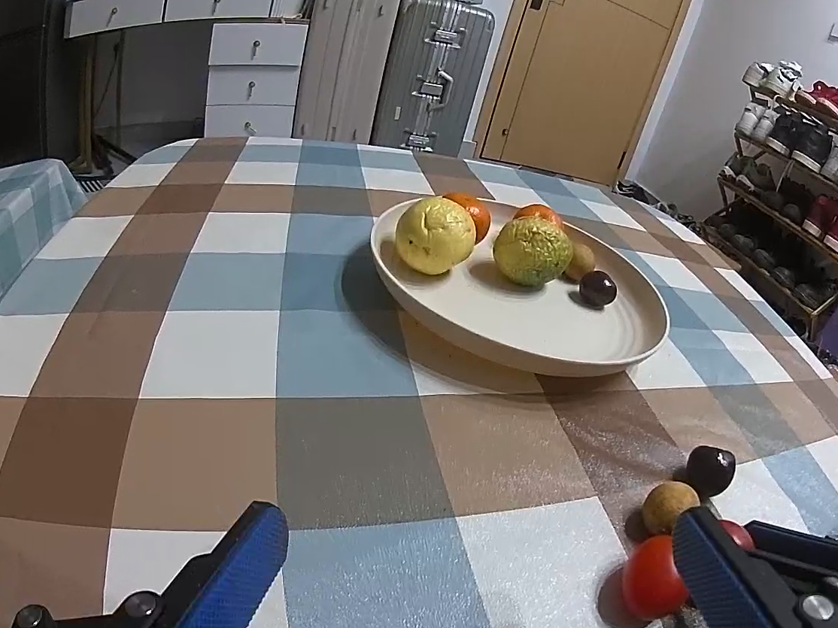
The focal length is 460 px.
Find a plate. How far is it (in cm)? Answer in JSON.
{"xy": [538, 330], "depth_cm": 27.5}
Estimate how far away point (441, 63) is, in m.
1.387
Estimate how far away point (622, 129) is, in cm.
230.3
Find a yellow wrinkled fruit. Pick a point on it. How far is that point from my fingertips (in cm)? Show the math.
Where the fingertips would meet: pixel (478, 492), depth ≈ 13.1 cm
Yellow wrinkled fruit: pixel (435, 232), depth ≈ 25.7 cm
Forward = object depth - fingertip depth = 25.7 - 13.1 = 12.6 cm
Right of the fingertips ≈ -2.5 cm
Down from the fingertips ≈ -11.5 cm
Straight-line distance = √(forward² + right² + down²) = √(12.6² + (-2.5)² + (-11.5)²) = 17.2 cm
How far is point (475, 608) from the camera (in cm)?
14.3
